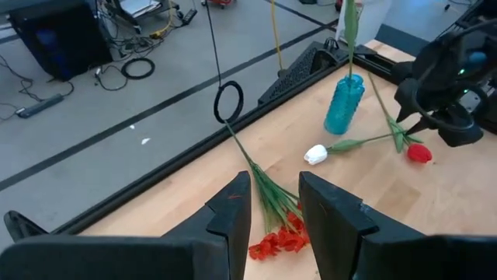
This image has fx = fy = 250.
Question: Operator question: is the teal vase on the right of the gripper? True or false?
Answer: true

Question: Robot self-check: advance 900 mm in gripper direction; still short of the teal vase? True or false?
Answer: false

